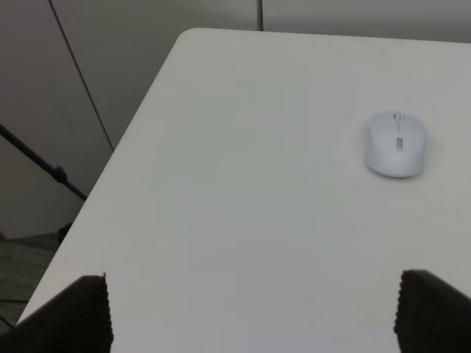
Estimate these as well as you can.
side-to-side offset of the mouse near (397, 143) from fingertips
I need it in inches. Round it. Positive means right.
=> 6
What's the forward offset of the mouse near (397, 143) from the fingertips along the tool axis (inches)? Round it.
=> 12
